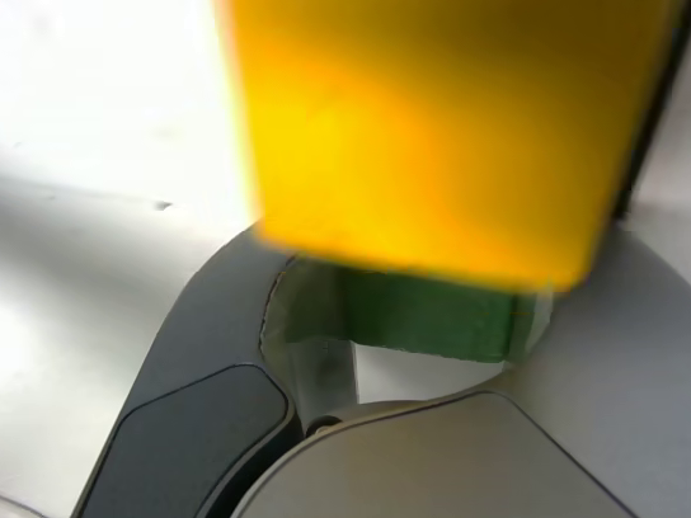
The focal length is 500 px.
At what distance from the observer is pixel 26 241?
22.3 centimetres

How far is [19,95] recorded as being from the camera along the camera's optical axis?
0.169 m

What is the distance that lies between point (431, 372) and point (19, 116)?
0.179 meters

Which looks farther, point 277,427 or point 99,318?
point 99,318

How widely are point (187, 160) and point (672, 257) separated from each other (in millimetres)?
150

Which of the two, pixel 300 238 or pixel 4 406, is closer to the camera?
pixel 300 238

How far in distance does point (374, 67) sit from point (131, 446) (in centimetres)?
5.8

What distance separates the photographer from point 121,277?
0.714 ft

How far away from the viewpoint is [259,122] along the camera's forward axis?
5.3cm

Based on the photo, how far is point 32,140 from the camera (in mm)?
181

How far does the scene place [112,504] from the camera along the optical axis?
0.202ft

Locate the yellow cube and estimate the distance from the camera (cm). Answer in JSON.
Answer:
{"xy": [422, 137], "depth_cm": 5.0}

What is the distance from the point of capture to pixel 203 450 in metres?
0.066

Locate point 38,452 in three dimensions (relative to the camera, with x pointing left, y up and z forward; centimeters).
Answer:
(24.9, -15.7, 39.9)

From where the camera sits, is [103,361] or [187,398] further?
[103,361]

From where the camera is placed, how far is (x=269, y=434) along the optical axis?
0.216 feet

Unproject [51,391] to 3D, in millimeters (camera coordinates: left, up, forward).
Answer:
(190, -85, 317)

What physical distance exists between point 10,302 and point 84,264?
0.077 meters
